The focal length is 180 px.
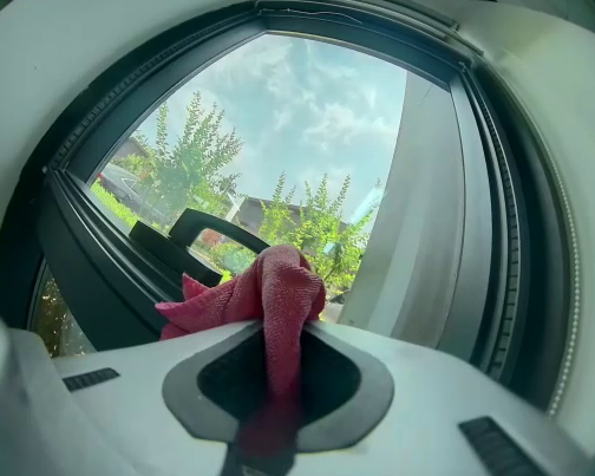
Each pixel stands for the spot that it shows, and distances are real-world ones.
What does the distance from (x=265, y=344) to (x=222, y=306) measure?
0.117 ft

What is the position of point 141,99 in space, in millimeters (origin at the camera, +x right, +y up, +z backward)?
(-327, 296, -237)

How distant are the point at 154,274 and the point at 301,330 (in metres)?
0.121

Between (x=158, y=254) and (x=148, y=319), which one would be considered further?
(x=158, y=254)

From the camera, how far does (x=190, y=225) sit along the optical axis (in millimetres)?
159

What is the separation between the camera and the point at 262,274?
3.93 inches

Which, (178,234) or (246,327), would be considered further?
(178,234)

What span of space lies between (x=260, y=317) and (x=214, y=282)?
7.5 centimetres

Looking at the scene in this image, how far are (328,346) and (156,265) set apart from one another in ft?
0.488

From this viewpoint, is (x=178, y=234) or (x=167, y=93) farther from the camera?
(x=167, y=93)

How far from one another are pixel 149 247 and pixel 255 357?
5.86 inches

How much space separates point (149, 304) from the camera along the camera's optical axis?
9.7cm

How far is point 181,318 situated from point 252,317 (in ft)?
0.160

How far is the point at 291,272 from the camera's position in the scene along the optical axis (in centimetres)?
9.9

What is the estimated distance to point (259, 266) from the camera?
103 mm

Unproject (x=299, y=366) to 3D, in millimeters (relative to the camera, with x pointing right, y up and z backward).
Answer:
(2, -67, -81)

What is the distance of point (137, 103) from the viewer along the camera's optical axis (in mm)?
234

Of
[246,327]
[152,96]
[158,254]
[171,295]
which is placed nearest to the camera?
[246,327]

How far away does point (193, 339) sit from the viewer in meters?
0.067

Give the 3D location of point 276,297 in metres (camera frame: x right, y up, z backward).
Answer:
(-0.011, -0.031, -0.091)

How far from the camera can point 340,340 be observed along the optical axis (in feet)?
0.248

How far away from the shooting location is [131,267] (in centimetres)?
10.6

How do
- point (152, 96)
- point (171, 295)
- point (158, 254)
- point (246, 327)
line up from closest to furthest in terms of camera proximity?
point (246, 327), point (171, 295), point (158, 254), point (152, 96)
